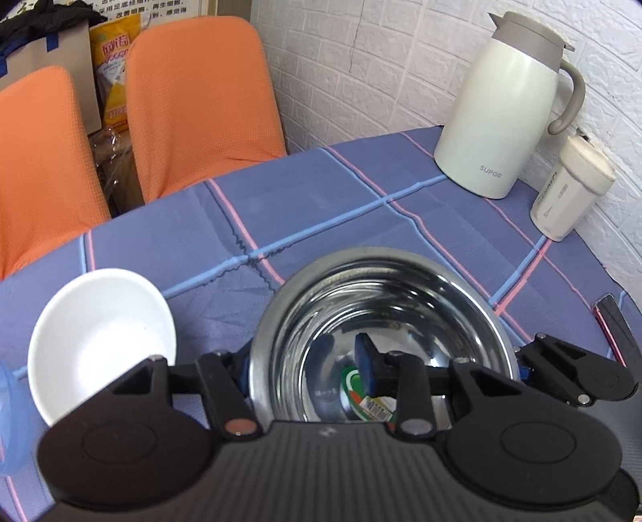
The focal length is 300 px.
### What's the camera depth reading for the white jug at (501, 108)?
11.0 in.

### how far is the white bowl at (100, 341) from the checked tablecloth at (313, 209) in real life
8.9 in.

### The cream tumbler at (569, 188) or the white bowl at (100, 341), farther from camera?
The cream tumbler.

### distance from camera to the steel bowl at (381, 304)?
6.4 in.

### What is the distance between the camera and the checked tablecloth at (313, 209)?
11.5 in.

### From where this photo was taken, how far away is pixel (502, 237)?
12.6 in.

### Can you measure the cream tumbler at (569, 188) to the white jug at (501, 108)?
5.4 in.

